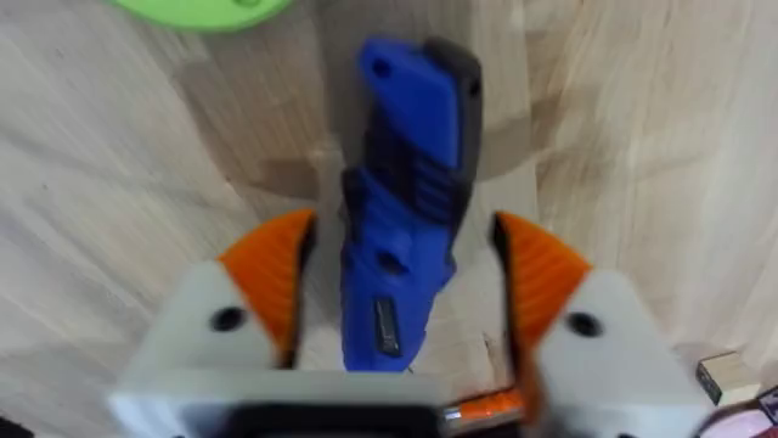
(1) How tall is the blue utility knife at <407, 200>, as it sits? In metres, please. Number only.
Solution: 0.060
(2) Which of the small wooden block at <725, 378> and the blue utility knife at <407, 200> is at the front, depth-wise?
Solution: blue utility knife
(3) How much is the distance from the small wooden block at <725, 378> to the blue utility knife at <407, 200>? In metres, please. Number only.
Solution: 0.360
